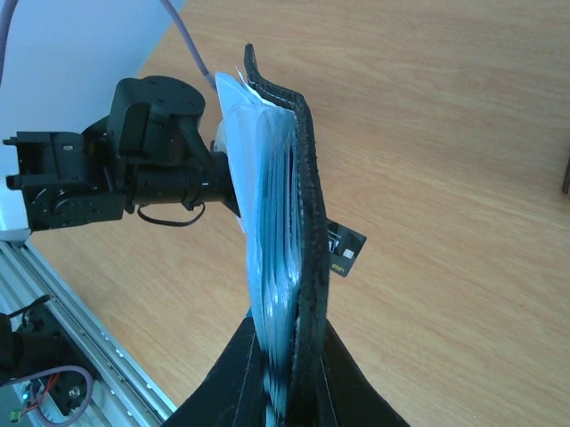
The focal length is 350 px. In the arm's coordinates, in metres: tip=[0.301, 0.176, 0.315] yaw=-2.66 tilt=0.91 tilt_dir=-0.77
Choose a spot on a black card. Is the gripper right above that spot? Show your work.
Black card: pixel (345, 242)
Where the gripper would land: (399, 352)
Error right in the picture ≈ -0.048 m
Error up in the picture ≈ 0.121 m
Picture right, in the arm's axes = (cos(yaw), sin(yaw)) = (cos(-2.66), sin(-2.66)) = (-0.886, -0.463)
Picture up, in the arm's axes = (-sin(yaw), cos(yaw)) = (0.463, -0.886)
Move = error right * picture right + error up * picture up = -0.048 * (-0.886, -0.463) + 0.121 * (0.463, -0.886) = (0.099, -0.085) m
Goal = tip + move = (0.301, 0.176) + (0.099, -0.085) = (0.400, 0.091) m
Distance to move = sqrt(0.099^2 + (-0.085)^2) = 0.130 m
Lined up (within 0.02 m)? 0.130 >= 0.02, so no
